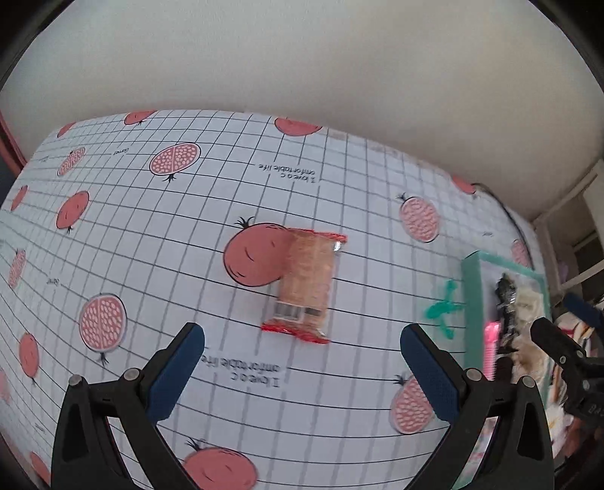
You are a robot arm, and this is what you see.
Straight-line distance, pixel <333, 388> to the gridded pomegranate-print tablecloth at pixel <150, 234>: 229 millimetres.
Of pixel <313, 172> and the gridded pomegranate-print tablecloth at pixel <150, 234>, the one in front from the camera's view is the gridded pomegranate-print tablecloth at pixel <150, 234>.
The direct distance between pixel <395, 354> and pixel <416, 160> works out to 284 millimetres.
